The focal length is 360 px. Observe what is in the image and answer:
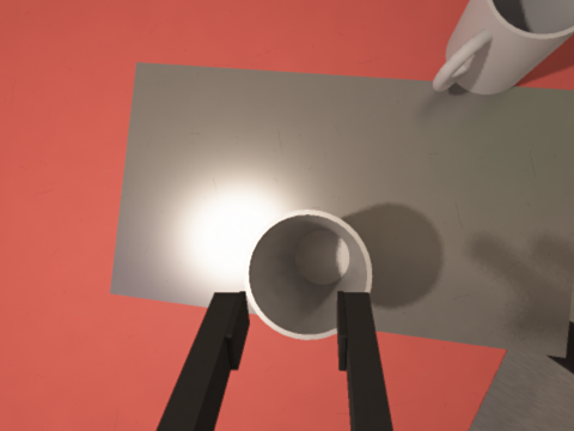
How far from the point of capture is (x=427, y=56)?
0.32 metres

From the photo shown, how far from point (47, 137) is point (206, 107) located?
0.570 feet

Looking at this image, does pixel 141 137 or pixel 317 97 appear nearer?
pixel 317 97

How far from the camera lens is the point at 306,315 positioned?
251 mm

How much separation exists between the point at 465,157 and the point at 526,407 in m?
1.20

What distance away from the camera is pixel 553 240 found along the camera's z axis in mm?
295

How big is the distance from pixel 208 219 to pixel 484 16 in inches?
11.00

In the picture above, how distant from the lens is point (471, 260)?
1.008 ft

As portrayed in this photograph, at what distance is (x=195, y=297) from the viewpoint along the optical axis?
0.35 metres

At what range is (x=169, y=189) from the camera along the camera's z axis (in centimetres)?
36.3

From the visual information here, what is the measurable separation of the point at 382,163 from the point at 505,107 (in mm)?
120

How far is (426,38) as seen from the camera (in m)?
0.32

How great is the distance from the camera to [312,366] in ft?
1.09

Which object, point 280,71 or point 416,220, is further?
point 280,71

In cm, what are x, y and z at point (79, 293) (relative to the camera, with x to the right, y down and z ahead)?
(-20.9, 8.0, 38.0)

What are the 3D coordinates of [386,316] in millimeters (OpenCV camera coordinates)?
(92, 93, 320)

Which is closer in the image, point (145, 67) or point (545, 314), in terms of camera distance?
point (545, 314)
